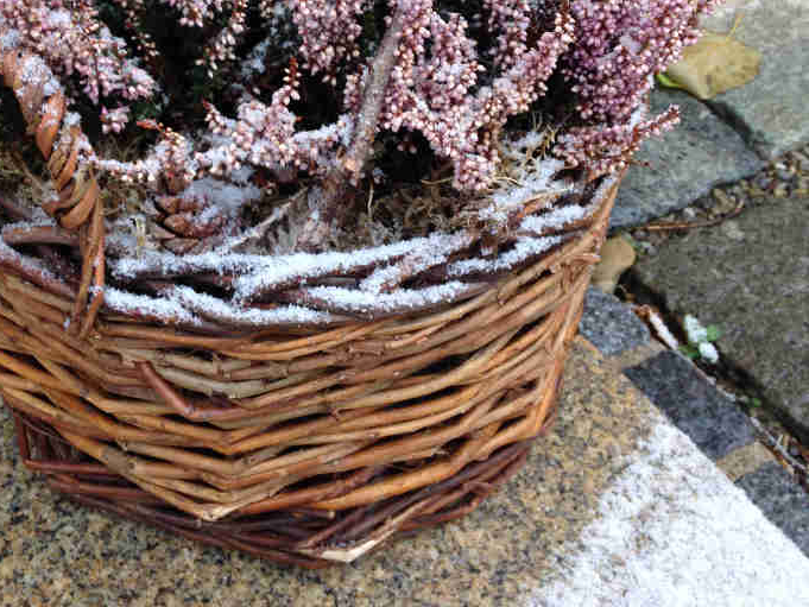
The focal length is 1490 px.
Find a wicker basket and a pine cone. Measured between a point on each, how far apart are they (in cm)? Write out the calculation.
Wicker basket: at (234, 372), depth ≈ 62.5 cm
Pine cone: at (183, 222), depth ≈ 62.2 cm
Gap in the image plane ≈ 6.7 cm
Depth gap = 62.5 - 62.2 = 0.3 cm
Total distance = sqrt(gap in the image plane^2 + depth gap^2) = sqrt(6.7^2 + 0.3^2) = 6.7 cm
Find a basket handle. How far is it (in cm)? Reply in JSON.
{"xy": [30, 97], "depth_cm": 58.9}
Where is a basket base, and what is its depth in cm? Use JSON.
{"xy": [265, 528], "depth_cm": 71.4}
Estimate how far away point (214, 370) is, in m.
0.624
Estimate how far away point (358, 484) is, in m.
0.696
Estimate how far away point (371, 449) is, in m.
0.682
